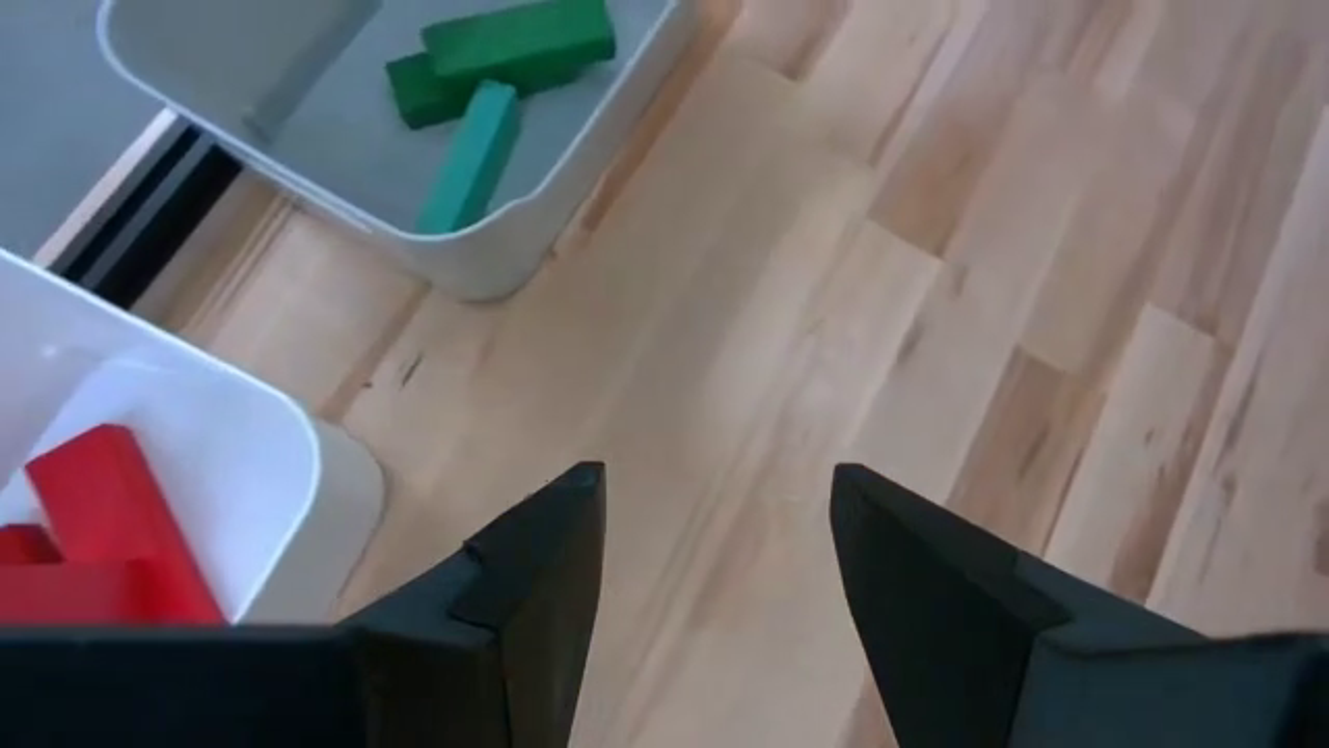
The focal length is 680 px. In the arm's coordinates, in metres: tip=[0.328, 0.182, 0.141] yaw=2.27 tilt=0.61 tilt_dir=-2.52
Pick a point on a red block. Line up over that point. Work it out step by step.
Red block: at (113, 522)
Spot straight below the gripper: (676, 532)
Offset right in the image ≈ -0.196 m
Offset up in the image ≈ 0.002 m
Image right, in the arm's axes = (cos(yaw), sin(yaw)) = (cos(2.27), sin(2.27)) = (-0.644, 0.765)
Image up, in the arm's axes = (-sin(yaw), cos(yaw)) = (-0.765, -0.644)
Move = offset right * image right + offset up * image up = -0.196 * (-0.644, 0.765) + 0.002 * (-0.765, -0.644) = (0.125, -0.151) m
Target = tip + move = (0.328, 0.182) + (0.125, -0.151) = (0.453, 0.031) m
Length of the move = sqrt(0.125^2 + (-0.151)^2) = 0.196 m
Already lined up (within 0.02 m)? 0.196 >= 0.02, so no
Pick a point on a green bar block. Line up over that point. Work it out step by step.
Green bar block: at (430, 102)
Spot straight below the gripper: (676, 532)
Offset right in the image ≈ -0.101 m
Offset up in the image ≈ 0.170 m
Image right, in the arm's axes = (cos(yaw), sin(yaw)) = (cos(2.27), sin(2.27)) = (-0.644, 0.765)
Image up, in the arm's axes = (-sin(yaw), cos(yaw)) = (-0.765, -0.644)
Move = offset right * image right + offset up * image up = -0.101 * (-0.644, 0.765) + 0.170 * (-0.765, -0.644) = (-0.065, -0.187) m
Target = tip + move = (0.328, 0.182) + (-0.065, -0.187) = (0.263, -0.005) m
Length of the move = sqrt((-0.065)^2 + (-0.187)^2) = 0.198 m
Already lined up (within 0.02 m)? 0.198 >= 0.02, so no
